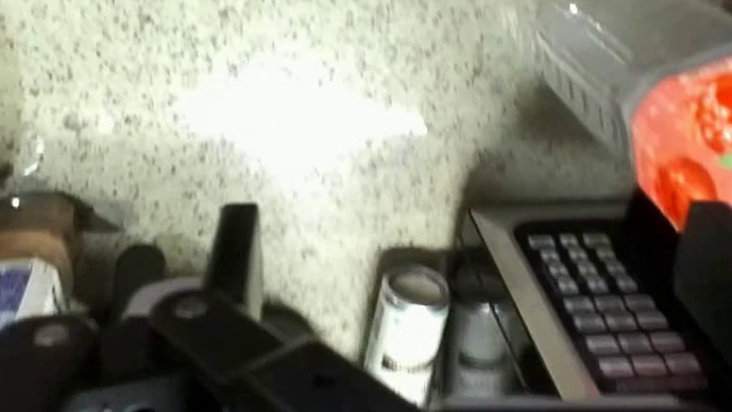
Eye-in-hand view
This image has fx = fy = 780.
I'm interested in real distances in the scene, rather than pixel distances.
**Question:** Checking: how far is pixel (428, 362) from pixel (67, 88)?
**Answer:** 0.33 m

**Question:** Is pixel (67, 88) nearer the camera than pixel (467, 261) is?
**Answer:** Yes

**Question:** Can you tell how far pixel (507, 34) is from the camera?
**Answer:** 0.51 m

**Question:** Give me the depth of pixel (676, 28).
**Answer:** 0.41 m

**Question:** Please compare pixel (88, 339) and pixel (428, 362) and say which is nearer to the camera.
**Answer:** Pixel (88, 339)

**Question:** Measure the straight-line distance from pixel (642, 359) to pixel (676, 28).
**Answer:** 0.18 m

